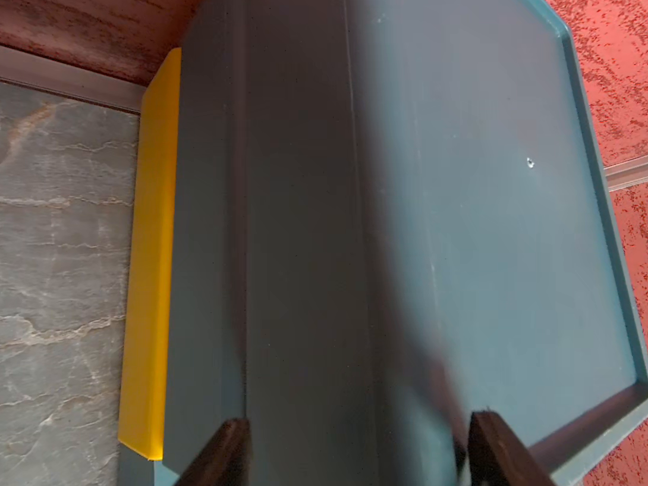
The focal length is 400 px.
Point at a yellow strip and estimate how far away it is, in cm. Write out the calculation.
Position in the image: (148, 280)
Endpoints: (139, 453), (158, 69)
Apparent span = sqrt((158 - 139)**2 + (453 - 69)**2) = 384 px
Physical span ~ 19.5 cm
Depth = focal length * physical span / apparent span = 400 * 19.5 / 384 = 20.3 cm
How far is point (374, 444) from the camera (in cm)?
8.3
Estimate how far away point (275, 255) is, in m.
0.123
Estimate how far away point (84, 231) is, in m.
0.244
